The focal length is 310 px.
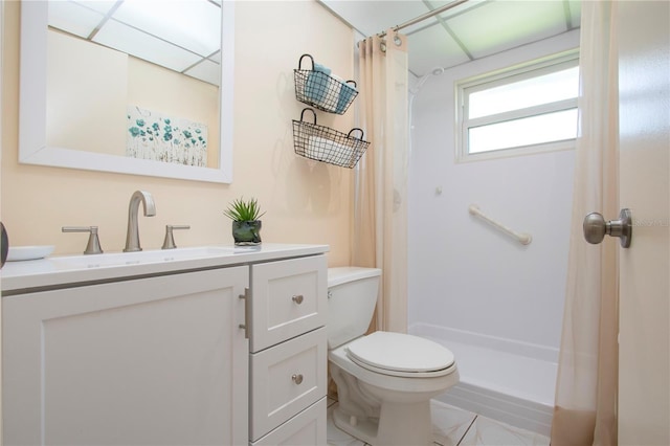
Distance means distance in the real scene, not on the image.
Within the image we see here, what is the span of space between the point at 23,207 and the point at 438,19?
2.16 meters

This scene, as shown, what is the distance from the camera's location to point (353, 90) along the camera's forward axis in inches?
67.5

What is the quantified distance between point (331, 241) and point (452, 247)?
1.19m

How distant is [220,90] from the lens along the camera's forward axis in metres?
1.28

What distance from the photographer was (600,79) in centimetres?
128

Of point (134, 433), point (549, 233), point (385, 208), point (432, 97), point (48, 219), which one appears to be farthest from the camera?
point (432, 97)

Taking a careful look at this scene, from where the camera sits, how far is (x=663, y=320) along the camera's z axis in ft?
1.11

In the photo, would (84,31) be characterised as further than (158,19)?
No

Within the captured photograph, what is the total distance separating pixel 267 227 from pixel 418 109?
1.89 metres

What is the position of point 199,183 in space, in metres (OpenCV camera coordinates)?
(-0.53, -0.15, 1.22)

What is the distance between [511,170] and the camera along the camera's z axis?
2.27 meters

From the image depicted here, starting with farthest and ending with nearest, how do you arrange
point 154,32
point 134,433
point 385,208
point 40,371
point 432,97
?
point 432,97
point 385,208
point 154,32
point 134,433
point 40,371

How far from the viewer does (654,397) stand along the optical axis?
0.35m

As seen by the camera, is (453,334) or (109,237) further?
(453,334)

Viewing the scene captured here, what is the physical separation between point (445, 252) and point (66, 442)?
2436 millimetres

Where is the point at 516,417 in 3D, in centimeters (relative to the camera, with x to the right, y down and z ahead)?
(89, 95, 152)

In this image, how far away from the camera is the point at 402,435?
51.3 inches

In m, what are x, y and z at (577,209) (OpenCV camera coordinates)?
(1.04, -0.06, 1.33)

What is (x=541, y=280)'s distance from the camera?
2143 mm

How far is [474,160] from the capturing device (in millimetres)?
2414

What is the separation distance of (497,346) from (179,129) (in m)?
2.44

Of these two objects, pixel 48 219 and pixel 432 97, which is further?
pixel 432 97

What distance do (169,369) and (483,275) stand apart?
225 centimetres
